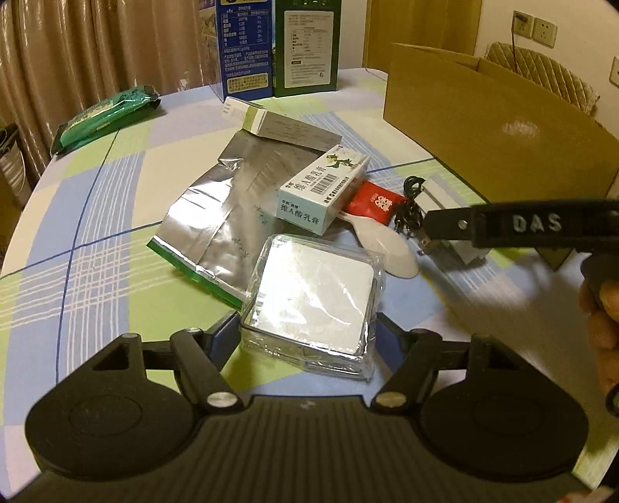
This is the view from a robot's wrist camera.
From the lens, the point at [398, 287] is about 197 millimeters away.
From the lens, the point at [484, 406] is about 50 millimeters away.
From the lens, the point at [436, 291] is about 194 millimeters away.
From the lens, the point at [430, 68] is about 272 millimeters away.
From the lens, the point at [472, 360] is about 73 millimeters away.
